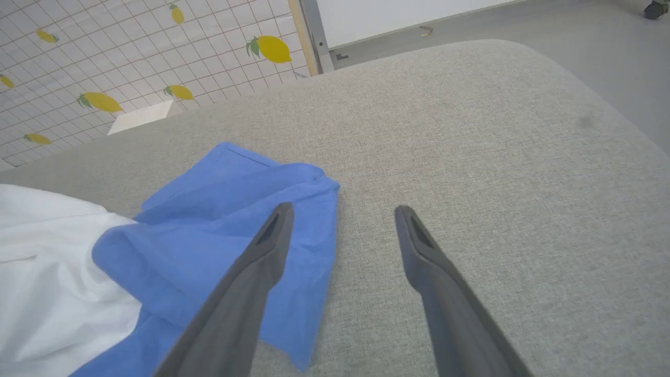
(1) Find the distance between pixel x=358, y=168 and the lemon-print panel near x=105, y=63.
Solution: I'd say 36.4 in.
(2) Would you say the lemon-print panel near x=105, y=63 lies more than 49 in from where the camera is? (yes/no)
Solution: No
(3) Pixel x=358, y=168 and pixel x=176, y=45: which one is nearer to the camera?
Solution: Pixel x=358, y=168, it seems.
